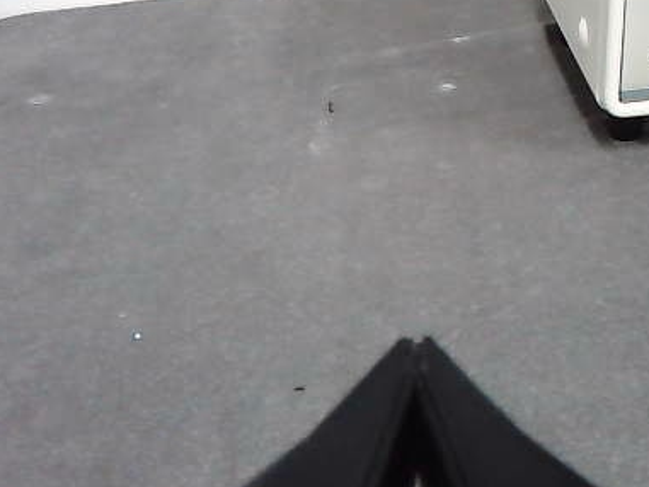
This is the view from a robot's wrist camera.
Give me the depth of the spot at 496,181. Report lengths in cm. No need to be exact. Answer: Roughly 39 cm from the viewpoint.
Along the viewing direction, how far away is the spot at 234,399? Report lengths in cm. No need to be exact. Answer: 30 cm, roughly.
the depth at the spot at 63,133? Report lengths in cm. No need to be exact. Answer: The spot at 63,133 sits about 51 cm away.
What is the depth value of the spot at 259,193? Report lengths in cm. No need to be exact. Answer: About 42 cm from the camera.
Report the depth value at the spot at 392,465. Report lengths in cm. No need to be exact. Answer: The camera is 10 cm from the spot at 392,465.
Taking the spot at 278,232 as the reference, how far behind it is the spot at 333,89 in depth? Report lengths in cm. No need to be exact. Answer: My estimate is 13 cm.
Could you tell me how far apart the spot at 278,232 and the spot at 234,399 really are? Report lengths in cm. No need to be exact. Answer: My estimate is 11 cm.
